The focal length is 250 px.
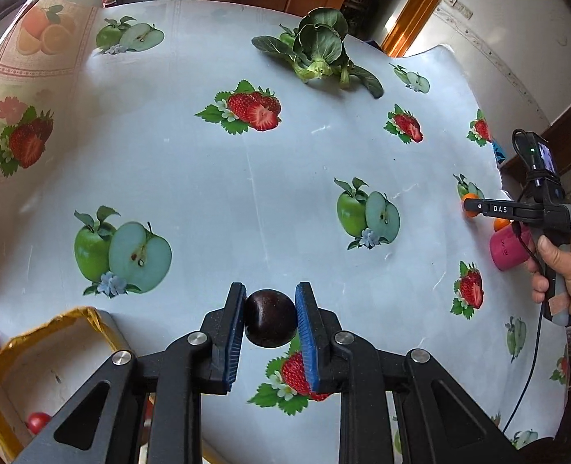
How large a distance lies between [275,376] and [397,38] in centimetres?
230.9

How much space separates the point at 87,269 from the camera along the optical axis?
167 mm

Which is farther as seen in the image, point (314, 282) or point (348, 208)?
point (348, 208)

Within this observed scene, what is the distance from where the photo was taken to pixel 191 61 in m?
0.23

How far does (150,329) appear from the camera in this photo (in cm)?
17.5

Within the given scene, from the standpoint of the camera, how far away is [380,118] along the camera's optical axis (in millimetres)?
326

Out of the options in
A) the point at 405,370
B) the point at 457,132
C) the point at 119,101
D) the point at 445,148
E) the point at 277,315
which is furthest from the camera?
the point at 457,132

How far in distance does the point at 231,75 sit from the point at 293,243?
0.655 feet

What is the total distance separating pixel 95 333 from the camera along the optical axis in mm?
154

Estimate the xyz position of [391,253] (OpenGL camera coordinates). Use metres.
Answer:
(0.119, -0.024, -0.268)

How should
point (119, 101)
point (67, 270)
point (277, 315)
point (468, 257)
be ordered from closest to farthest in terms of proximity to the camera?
point (277, 315) < point (67, 270) < point (119, 101) < point (468, 257)

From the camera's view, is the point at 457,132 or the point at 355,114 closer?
the point at 355,114

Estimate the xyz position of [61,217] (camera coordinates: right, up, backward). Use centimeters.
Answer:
(-20.1, 1.2, -16.2)

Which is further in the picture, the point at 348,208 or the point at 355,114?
the point at 355,114

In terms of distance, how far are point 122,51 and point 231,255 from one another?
0.27m

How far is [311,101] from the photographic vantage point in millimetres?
282

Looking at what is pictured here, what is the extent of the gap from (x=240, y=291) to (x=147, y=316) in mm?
122

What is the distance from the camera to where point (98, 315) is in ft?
0.46

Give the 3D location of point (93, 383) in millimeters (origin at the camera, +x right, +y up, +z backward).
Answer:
(-55, -45, -47)

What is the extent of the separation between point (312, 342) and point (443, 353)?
26.7 centimetres

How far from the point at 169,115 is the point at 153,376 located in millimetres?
227

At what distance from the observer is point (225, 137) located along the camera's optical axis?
225mm

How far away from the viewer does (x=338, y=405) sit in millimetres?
194
